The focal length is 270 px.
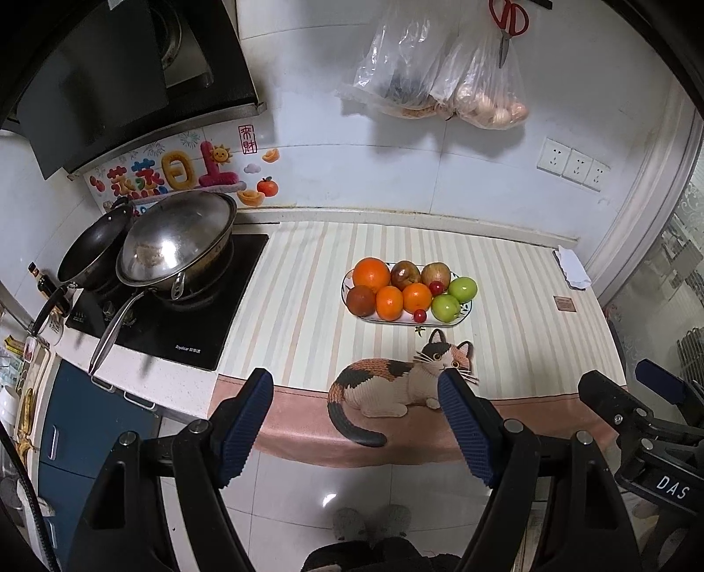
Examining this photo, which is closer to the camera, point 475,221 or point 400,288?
point 400,288

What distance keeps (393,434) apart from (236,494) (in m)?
1.011

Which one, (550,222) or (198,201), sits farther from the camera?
(550,222)

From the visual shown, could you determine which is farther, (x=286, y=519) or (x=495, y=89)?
(x=286, y=519)

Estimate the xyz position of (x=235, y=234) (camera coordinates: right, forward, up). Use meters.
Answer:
(-0.346, 0.719, 0.188)

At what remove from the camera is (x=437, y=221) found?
27.73 inches

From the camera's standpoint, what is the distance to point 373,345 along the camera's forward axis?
512mm

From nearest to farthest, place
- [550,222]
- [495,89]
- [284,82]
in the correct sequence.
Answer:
[495,89]
[284,82]
[550,222]

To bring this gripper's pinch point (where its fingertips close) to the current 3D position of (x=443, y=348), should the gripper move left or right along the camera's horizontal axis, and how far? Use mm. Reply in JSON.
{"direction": "right", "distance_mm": 176}

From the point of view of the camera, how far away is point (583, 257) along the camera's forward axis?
698 mm

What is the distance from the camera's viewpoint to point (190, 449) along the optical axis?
0.210 ft

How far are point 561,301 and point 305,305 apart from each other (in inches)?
26.20

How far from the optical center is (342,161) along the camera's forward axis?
60.1 centimetres

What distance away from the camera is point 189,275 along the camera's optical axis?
0.457 m

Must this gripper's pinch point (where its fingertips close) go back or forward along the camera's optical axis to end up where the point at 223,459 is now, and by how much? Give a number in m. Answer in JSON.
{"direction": "back", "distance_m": 0.063}

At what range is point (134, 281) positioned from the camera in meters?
0.407

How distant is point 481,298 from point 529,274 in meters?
0.204

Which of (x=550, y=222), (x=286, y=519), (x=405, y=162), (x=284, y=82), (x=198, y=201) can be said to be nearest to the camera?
(x=284, y=82)

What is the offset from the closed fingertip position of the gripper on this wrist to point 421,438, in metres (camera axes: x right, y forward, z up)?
(0.114, 0.269, -0.199)

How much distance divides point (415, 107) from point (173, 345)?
0.697 metres

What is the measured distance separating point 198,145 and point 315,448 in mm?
773

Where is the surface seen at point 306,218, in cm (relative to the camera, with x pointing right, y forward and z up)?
(-13.4, 73.6, 22.8)

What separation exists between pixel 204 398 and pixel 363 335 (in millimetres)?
337

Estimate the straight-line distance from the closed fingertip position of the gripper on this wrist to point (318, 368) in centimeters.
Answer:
36.8

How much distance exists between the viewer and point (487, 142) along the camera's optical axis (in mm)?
507

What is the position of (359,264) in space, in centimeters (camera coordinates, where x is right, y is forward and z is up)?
(1.2, 53.9, 6.9)

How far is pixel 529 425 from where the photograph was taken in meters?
0.395
